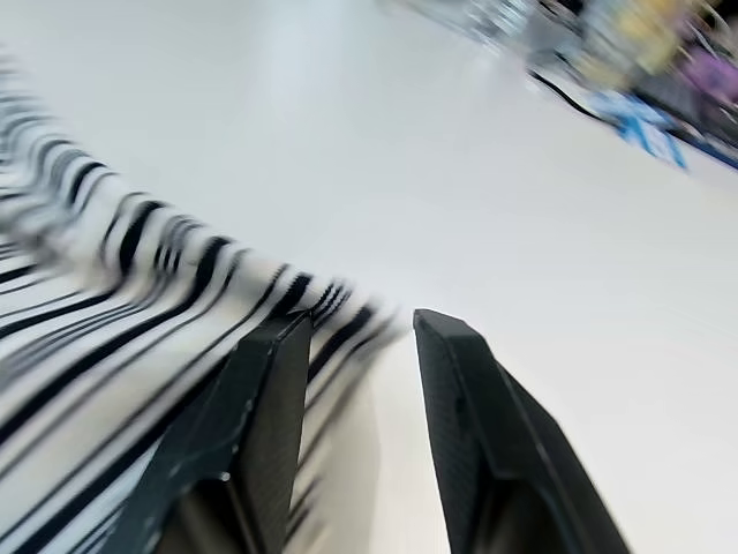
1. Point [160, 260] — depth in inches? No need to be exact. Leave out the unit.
5
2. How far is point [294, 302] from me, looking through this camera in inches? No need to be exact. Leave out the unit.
5
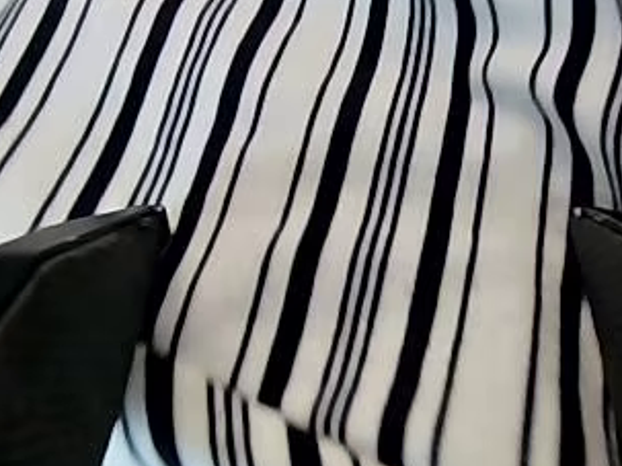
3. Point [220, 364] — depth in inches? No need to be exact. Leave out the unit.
4
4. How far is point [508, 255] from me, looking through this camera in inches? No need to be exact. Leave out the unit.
4
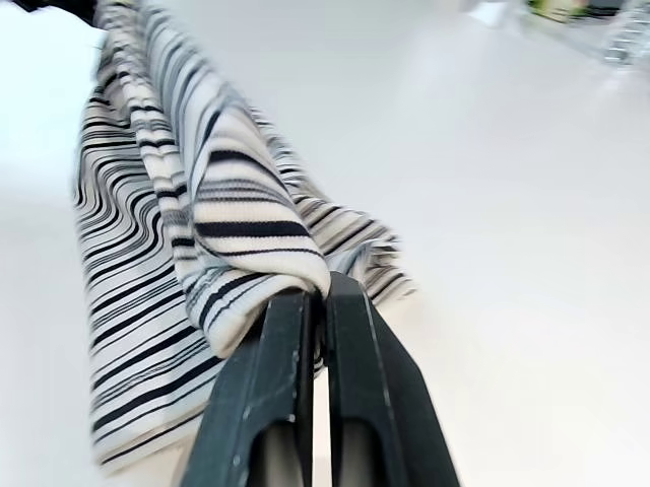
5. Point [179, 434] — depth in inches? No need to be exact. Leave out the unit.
5
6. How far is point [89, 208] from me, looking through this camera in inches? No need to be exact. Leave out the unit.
8
